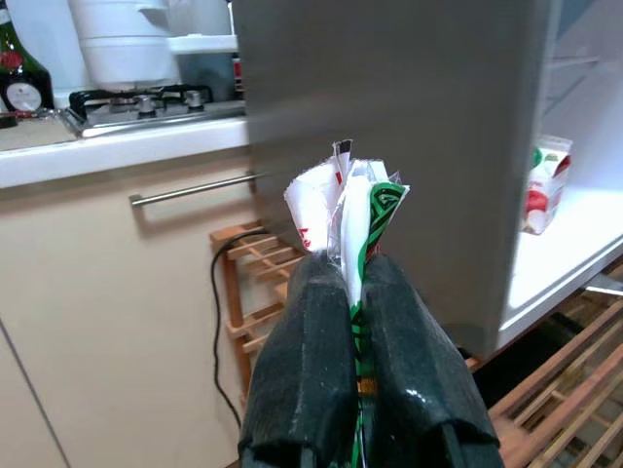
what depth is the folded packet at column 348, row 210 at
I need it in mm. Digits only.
89
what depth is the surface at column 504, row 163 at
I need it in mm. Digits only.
285
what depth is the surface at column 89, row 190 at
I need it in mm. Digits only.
460
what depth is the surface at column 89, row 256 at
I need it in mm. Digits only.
482
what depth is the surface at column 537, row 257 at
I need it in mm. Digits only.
418
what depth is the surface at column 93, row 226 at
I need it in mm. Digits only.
476
